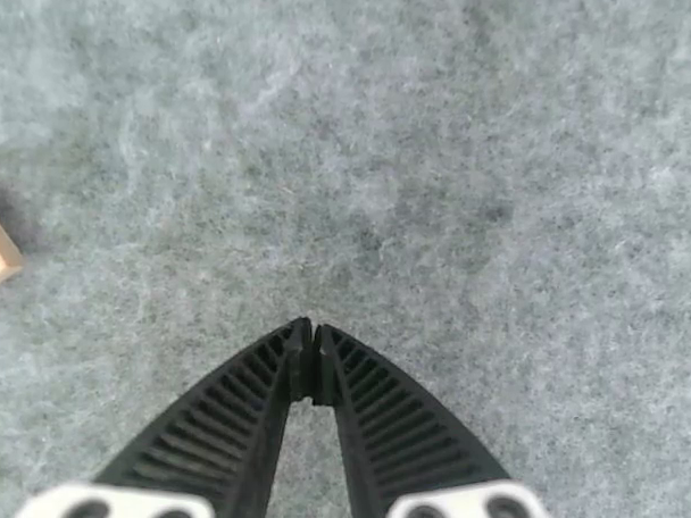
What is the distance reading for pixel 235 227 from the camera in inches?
5.54

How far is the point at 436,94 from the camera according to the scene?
14.6cm

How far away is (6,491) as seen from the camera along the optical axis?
13.6 centimetres

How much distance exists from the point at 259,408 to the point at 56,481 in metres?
0.08

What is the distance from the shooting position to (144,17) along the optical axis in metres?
0.14

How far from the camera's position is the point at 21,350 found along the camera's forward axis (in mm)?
136

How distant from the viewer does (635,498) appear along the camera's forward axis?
16.1 centimetres

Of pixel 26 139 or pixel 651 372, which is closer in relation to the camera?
pixel 26 139

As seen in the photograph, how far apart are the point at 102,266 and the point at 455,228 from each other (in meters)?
0.10

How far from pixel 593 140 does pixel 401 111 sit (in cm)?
5.8

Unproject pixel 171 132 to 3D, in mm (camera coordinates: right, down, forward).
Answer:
(-47, -34, 137)

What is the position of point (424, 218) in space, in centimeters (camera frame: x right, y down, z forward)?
(2.3, -1.2, 14.7)

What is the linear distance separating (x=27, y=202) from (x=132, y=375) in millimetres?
53

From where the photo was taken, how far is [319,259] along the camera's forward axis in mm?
144

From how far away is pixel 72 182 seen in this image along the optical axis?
13.5 cm

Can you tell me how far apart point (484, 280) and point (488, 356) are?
2.2 centimetres

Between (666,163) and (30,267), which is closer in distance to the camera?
(30,267)

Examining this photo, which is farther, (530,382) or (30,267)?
(530,382)

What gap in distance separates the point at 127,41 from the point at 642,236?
0.16 m

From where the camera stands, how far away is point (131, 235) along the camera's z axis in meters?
0.14

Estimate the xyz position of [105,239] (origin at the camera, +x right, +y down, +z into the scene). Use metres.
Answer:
(-0.064, -0.005, 0.137)
